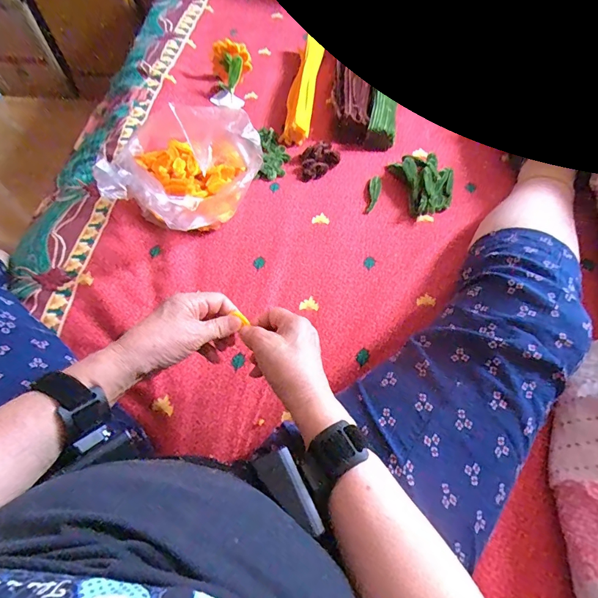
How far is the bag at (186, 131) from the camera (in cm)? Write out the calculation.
Opposite edges: (93, 167), (261, 166)
Physical span ≈ 24.3 cm
Span in the image = sqrt((261 - 93)^2 + (167 - 166)^2) = 168 px
Focal length ≈ 390 px
Depth = focal length * physical span / span in the image = 390 * 24.3 / 168 = 56.4 cm
